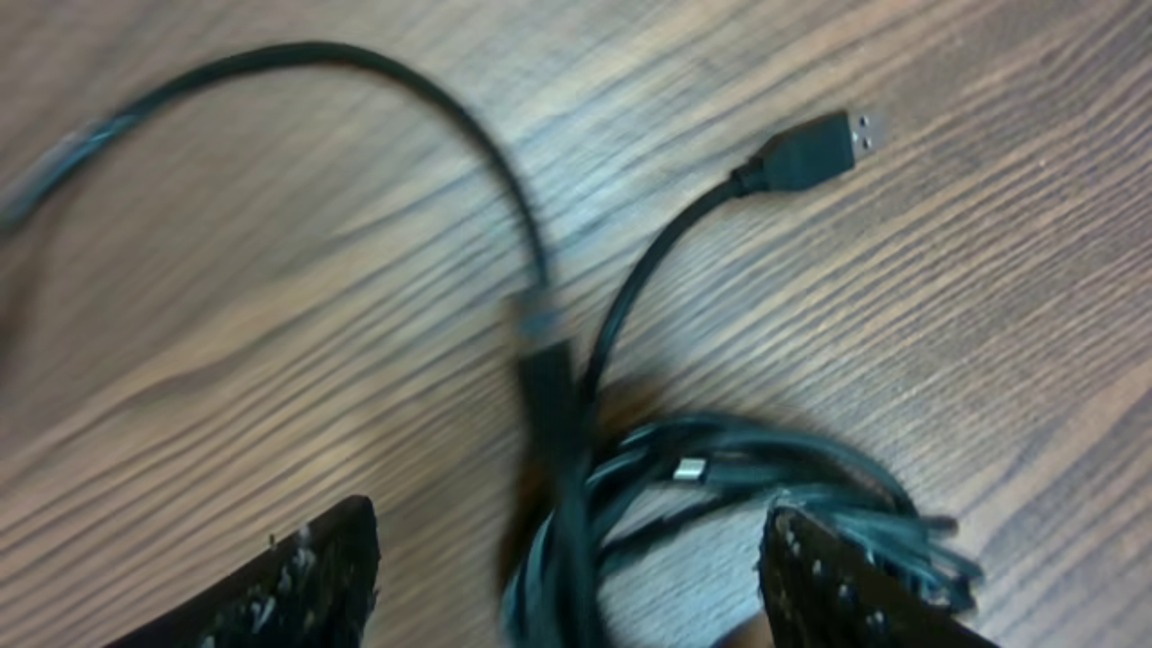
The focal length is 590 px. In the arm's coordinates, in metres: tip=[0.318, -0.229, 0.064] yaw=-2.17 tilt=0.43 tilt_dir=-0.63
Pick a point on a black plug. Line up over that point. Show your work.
Black plug: pixel (814, 152)
Where the gripper would land: (571, 438)
Error right in the image ≈ 0.067 m
Error up in the image ≈ 0.081 m
Image right, in the arm's axes = (cos(yaw), sin(yaw)) = (cos(-2.17), sin(-2.17)) = (-0.564, -0.826)
Image up, in the arm's axes = (-sin(yaw), cos(yaw)) = (0.826, -0.564)
Move = error right * image right + error up * image up = 0.067 * (-0.564, -0.826) + 0.081 * (0.826, -0.564) = (0.029, -0.101) m
Target = tip + move = (0.318, -0.229) + (0.029, -0.101) = (0.347, -0.330) m
Distance to move = sqrt(0.029^2 + (-0.101)^2) = 0.105 m
Lined up to begin with (within 0.02 m)? 0.105 >= 0.02, so no
